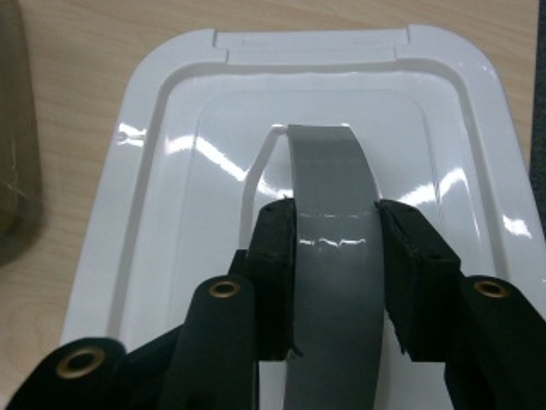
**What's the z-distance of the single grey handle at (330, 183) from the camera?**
11.3 cm

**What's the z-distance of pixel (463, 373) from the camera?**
6.6 cm

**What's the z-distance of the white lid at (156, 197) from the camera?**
19.6 cm

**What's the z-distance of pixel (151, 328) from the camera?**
17.2 cm

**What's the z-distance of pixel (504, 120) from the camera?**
19.2 cm

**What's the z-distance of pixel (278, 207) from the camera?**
10.0 cm

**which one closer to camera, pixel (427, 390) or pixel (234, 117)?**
pixel (427, 390)

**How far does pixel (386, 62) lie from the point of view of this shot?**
21.5 cm

